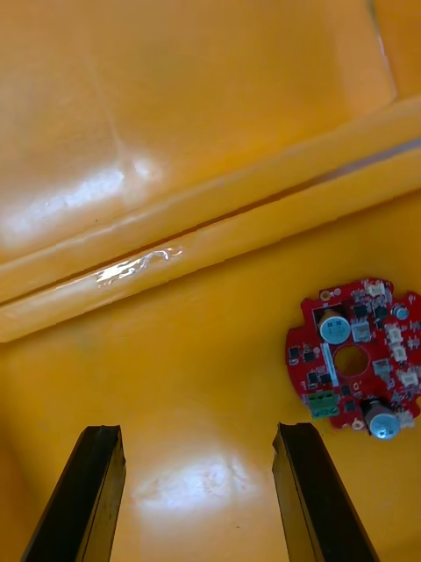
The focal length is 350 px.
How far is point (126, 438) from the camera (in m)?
0.221
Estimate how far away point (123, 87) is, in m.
0.189
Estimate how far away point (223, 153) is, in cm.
19.3
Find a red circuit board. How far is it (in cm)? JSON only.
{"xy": [396, 378], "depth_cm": 19.8}
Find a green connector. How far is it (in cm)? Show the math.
Location: (319, 405)
Edges: (310, 408), (336, 401)
Size in pixels = √((336 - 310)² + (408 - 401)²) = 27 px
Real size ≈ 1.6 cm
Distance from the camera = focal length × real size / size in pixels = 350 × 1.6 / 27 = 20.7 cm
